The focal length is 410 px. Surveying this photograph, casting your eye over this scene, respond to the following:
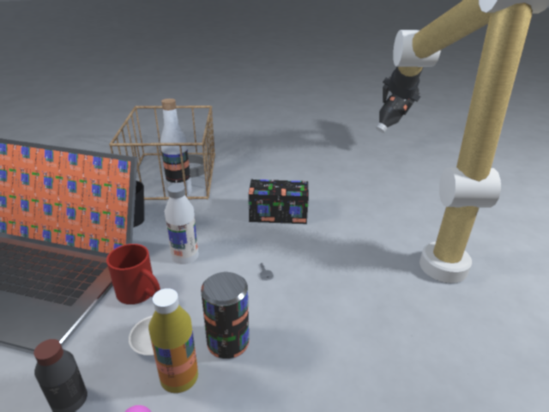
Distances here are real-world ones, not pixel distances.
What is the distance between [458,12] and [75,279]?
0.79 m

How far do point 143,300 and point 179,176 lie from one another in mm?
352

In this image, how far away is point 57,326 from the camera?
651 millimetres

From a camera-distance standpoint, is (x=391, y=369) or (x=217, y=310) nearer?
(x=217, y=310)

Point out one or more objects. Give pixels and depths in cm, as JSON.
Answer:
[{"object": "mug", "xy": [133, 278], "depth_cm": 67.9}, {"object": "bottle", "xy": [174, 151], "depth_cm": 93.8}, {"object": "box", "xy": [278, 201], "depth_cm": 88.6}]

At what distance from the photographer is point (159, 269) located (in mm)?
783

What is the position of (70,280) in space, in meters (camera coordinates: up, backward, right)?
(-0.133, -0.737, -0.366)

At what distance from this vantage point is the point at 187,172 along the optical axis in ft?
3.24

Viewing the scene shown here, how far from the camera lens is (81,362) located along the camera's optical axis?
0.61 m

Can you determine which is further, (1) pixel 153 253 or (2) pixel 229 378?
(1) pixel 153 253

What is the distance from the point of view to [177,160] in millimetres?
952

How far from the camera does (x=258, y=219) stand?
0.91 m

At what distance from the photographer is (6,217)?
0.83 meters

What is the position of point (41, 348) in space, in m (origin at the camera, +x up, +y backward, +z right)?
(-0.175, -0.504, -0.286)

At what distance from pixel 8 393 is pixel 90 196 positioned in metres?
0.35

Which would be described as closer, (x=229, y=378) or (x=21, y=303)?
(x=229, y=378)

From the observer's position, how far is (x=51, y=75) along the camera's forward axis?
73.52 inches

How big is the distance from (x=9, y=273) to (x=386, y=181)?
2.857 feet
